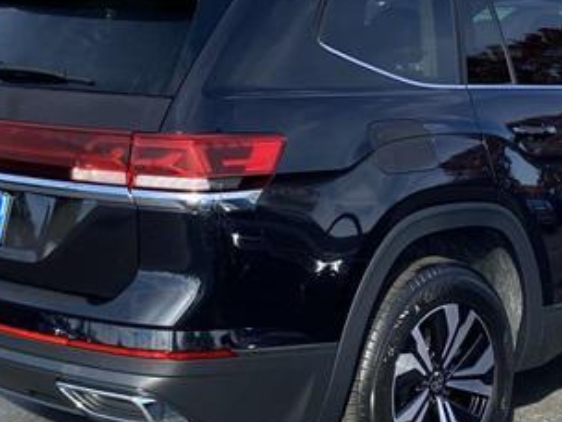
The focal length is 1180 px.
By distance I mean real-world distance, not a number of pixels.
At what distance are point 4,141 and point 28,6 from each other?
66cm

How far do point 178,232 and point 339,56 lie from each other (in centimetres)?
81

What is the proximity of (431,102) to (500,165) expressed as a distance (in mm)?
346

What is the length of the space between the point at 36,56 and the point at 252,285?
1113 mm

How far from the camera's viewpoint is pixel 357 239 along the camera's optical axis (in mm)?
3556

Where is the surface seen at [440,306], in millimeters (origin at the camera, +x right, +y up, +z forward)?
(519, -309, 3827)

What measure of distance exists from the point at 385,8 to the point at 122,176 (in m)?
1.13

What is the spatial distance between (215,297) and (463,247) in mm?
1066

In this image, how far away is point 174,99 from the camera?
3401 millimetres

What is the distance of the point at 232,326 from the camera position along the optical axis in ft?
11.2

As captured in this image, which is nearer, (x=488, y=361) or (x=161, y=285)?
(x=161, y=285)

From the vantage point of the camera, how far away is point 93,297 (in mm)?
3484

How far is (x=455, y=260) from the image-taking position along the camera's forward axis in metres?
4.02

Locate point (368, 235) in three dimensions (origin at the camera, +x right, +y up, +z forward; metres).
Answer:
(0.27, -0.08, 3.58)

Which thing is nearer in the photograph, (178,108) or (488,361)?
(178,108)

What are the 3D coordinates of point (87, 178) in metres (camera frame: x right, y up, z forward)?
(-0.55, 0.10, 3.46)

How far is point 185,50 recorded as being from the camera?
3511 mm

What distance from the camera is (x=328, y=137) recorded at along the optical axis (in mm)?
3518

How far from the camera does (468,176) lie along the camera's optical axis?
385cm

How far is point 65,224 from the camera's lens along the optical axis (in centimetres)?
352
